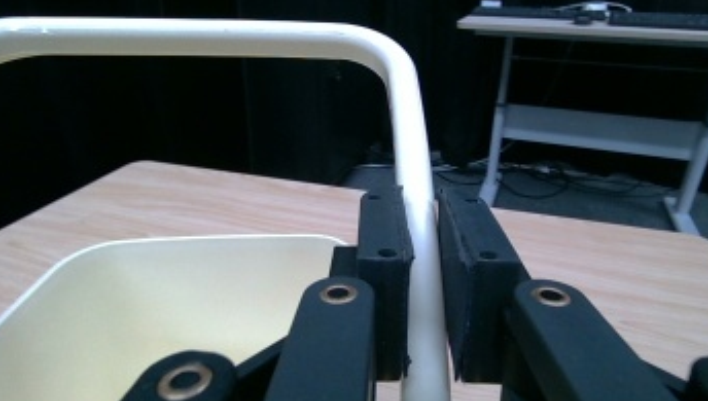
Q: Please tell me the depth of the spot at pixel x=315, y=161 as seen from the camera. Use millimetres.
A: about 1721 mm
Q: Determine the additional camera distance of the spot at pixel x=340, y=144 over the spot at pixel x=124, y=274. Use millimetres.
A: about 1582 mm
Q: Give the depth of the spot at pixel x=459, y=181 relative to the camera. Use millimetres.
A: about 1965 mm
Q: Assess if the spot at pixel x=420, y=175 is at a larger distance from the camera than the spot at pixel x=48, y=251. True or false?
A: false
